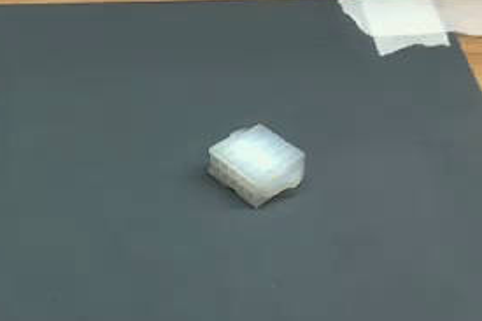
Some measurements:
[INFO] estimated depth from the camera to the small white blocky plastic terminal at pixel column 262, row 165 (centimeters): 36.7
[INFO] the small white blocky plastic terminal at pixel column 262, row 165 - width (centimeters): 2.9
